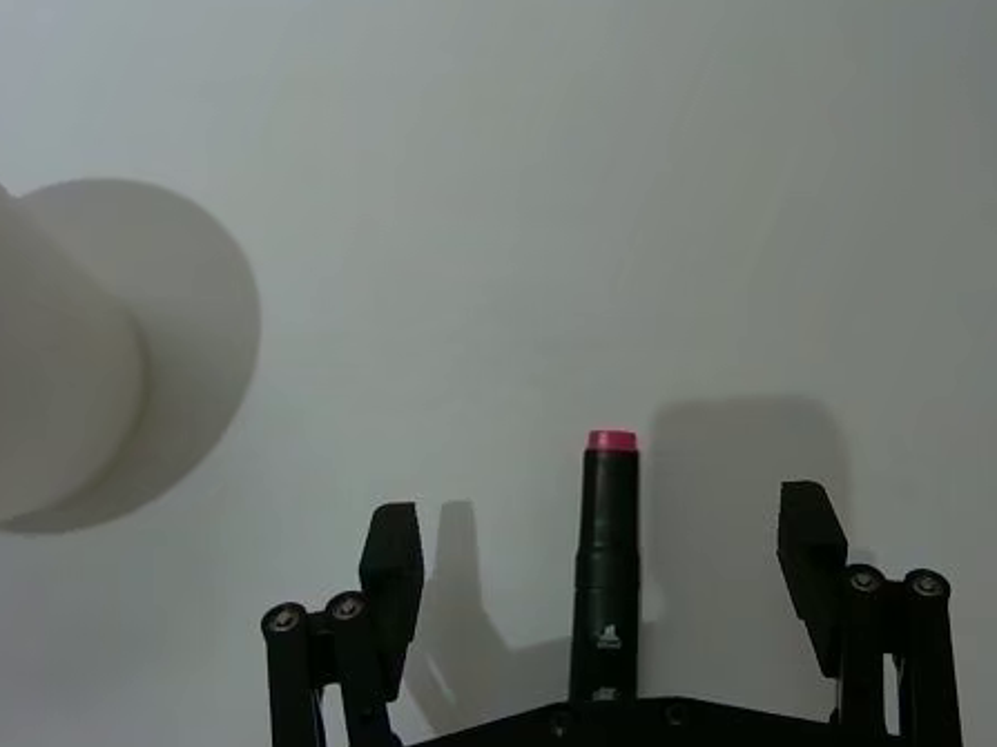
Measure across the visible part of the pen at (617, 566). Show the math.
Real size: about 1.5 cm
Endpoints: (576, 565), (640, 568)
Size in the image = sqrt((640 - 576)^2 + (568 - 565)^2) = 64 px
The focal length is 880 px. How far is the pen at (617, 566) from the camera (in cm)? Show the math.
Depth = focal length * real size / size in the image = 880 * 1.5 / 64 = 20.6 cm
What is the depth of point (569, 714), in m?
0.115
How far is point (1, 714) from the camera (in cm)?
20.2
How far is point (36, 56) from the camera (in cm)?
24.8
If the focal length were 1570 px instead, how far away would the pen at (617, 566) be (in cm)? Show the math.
Depth = focal length * real size / size in the image = 1570 * 1.5 / 64 = 36.8 cm
